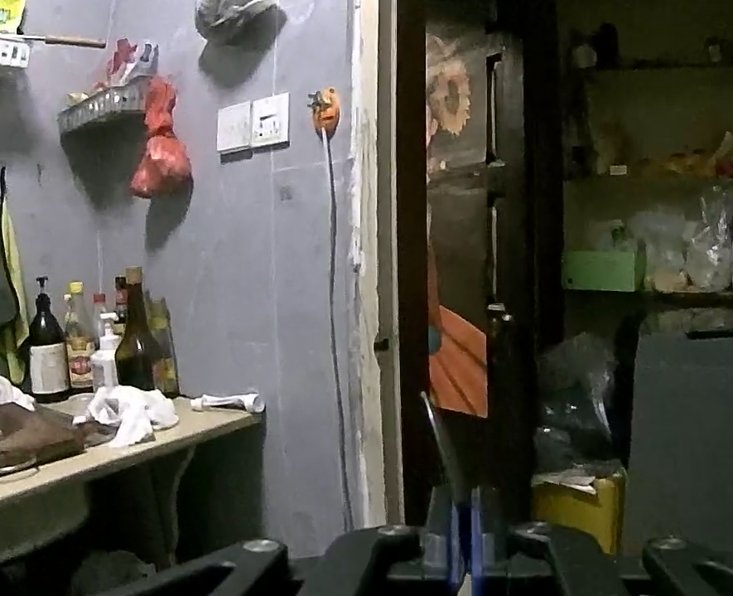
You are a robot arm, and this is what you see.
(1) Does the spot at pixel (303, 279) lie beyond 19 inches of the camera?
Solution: yes
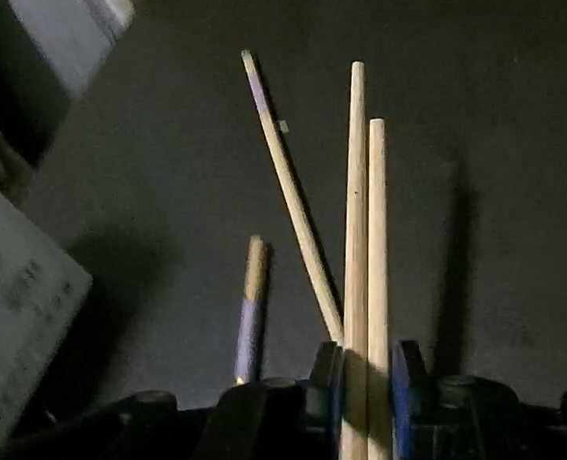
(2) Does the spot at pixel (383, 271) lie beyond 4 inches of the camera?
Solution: yes
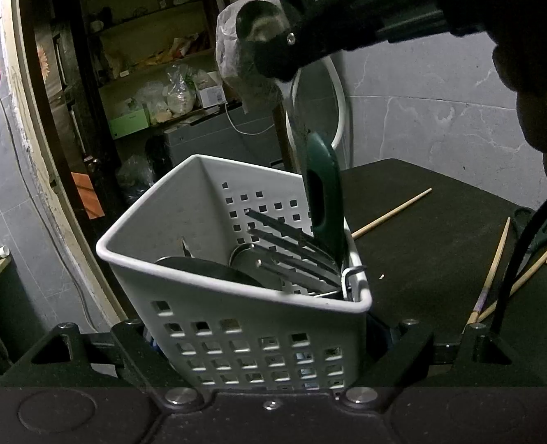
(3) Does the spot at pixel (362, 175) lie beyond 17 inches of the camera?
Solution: yes
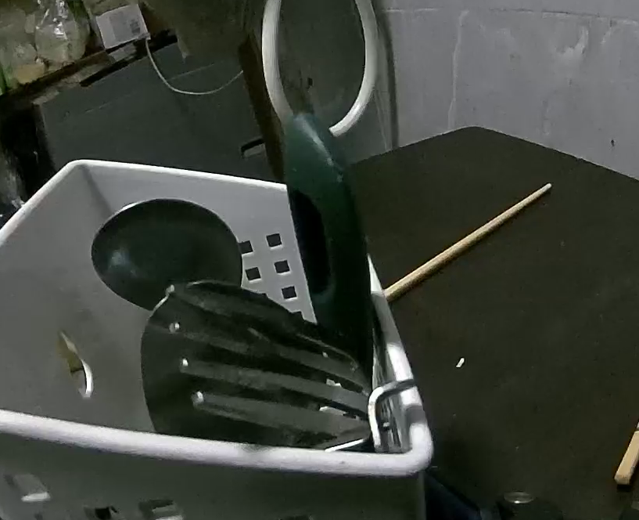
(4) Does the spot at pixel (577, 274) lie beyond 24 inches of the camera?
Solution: no
